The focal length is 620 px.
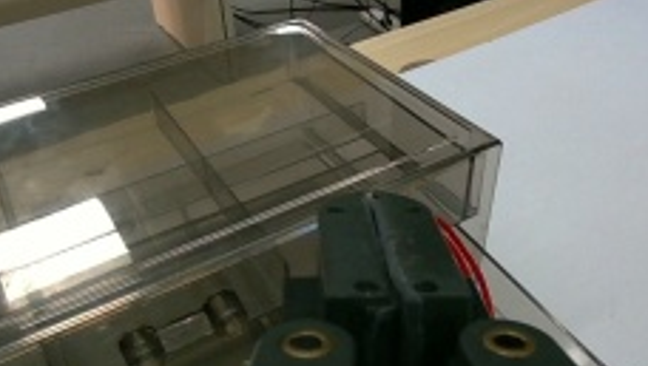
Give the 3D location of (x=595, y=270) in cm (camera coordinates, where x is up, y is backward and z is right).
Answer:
(-4.4, -30.9, 13.6)

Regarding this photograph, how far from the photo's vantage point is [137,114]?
26.0 centimetres

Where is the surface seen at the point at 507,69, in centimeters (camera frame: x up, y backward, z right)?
(8.7, -47.7, 14.0)

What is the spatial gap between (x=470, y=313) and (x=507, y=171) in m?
0.31

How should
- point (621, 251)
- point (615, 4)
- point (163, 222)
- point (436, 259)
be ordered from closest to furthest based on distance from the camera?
point (436, 259), point (163, 222), point (621, 251), point (615, 4)

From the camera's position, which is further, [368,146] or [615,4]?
[615,4]

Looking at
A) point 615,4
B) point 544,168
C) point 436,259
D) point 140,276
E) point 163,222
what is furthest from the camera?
point 615,4

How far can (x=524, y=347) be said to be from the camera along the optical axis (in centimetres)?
7.1

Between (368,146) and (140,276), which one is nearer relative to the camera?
(140,276)

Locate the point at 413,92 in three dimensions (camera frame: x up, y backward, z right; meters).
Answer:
(0.034, -0.236, 0.034)

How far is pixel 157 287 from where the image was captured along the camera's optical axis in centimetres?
16.5

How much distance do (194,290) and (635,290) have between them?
0.23 metres

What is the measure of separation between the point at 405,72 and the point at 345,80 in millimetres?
259

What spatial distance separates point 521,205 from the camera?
35.1cm

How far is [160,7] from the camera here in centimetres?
217.2

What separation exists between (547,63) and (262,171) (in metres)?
0.32

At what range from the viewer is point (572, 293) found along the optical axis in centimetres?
29.7

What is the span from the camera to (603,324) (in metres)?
0.28

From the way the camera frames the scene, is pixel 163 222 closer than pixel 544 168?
Yes

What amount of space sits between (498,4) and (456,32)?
0.08 m

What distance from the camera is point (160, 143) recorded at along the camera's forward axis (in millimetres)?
255

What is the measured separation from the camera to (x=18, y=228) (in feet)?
0.73

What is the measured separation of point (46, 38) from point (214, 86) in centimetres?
220.8
